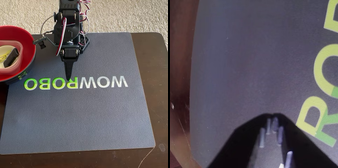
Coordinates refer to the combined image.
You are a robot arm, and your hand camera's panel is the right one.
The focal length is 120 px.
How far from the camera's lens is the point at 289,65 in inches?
4.89

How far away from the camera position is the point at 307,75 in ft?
0.382

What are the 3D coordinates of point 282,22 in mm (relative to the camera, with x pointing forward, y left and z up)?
(114, -25, 55)

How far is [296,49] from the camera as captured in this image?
0.115m

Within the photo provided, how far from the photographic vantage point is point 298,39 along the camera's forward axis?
0.365ft

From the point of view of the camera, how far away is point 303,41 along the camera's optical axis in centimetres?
10.9

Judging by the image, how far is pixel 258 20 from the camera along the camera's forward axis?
0.125m

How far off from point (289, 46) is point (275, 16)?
1.13 inches

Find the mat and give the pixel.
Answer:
[251,63]

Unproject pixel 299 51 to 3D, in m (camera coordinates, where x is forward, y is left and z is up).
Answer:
(0.114, -0.040, 0.029)

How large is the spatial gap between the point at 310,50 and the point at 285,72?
31 millimetres

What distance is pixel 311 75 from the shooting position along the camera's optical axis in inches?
4.48

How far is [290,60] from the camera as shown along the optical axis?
121mm

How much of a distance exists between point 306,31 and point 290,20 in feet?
0.057
